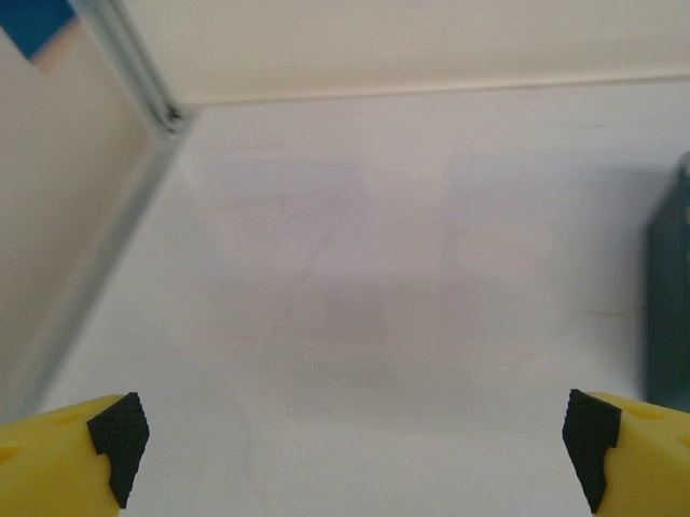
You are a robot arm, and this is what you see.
- Does point (x=485, y=32) appear closer to the camera than point (x=412, y=458) in this picture?
- no
- From this vantage point, how far off is point (x=218, y=80)? Tell me briefly.
- 561mm or so.
- How far from the camera would you say point (x=339, y=144) is? Tell me briefly.
- Roughly 476mm from the viewpoint.
- Taking point (x=640, y=260) as the closer one, how much farther is point (x=285, y=105)? Tell me briefly.
- 205mm farther.
- What's the distance to point (x=569, y=137) from the camera position? Tell me briefly.
- 432mm.
